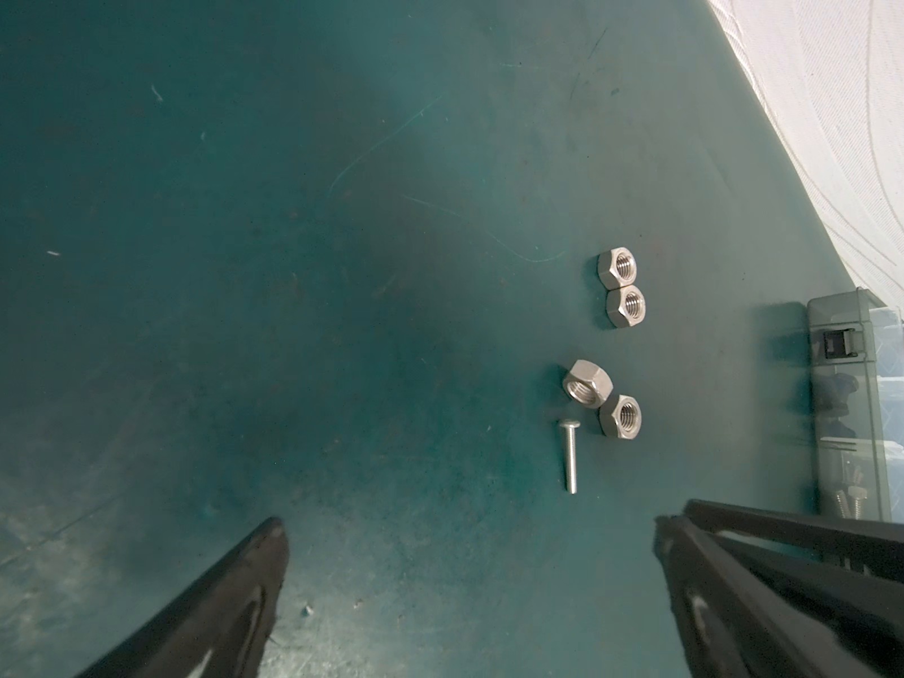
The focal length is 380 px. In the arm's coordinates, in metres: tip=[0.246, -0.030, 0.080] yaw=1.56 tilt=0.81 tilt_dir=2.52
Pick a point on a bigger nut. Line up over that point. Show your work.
Bigger nut: at (589, 385)
Where the gripper would land: (376, 490)
Gap right in the picture ≈ 0.105 m
Gap up in the picture ≈ 0.040 m
Picture right, in the arm's axes = (cos(yaw), sin(yaw)) = (cos(1.56), sin(1.56)) = (0.011, 1.000)
Picture up, in the arm's axes = (-sin(yaw), cos(yaw)) = (-1.000, 0.011)
Move = gap right * picture right + gap up * picture up = 0.105 * (0.011, 1.000) + 0.040 * (-1.000, 0.011) = (-0.039, 0.105) m
Goal = tip + move = (0.246, -0.030) + (-0.039, 0.105) = (0.207, 0.075) m
Distance to move = sqrt((-0.039)^2 + 0.105^2) = 0.112 m
Lined up before the move (within 0.02 m)? 0.112 >= 0.02, so no
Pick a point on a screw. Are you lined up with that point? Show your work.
Screw: at (566, 425)
Where the gripper would land: (376, 490)
Gap right in the picture ≈ 0.104 m
Gap up in the picture ≈ 0.020 m
Picture right, in the arm's axes = (cos(yaw), sin(yaw)) = (cos(1.56), sin(1.56)) = (0.011, 1.000)
Picture up, in the arm's axes = (-sin(yaw), cos(yaw)) = (-1.000, 0.011)
Move = gap right * picture right + gap up * picture up = 0.104 * (0.011, 1.000) + 0.020 * (-1.000, 0.011) = (-0.019, 0.104) m
Goal = tip + move = (0.246, -0.030) + (-0.019, 0.104) = (0.227, 0.074) m
Distance to move = sqrt((-0.019)^2 + 0.104^2) = 0.106 m
Lined up (within 0.02 m)? 0.106 >= 0.02, so no
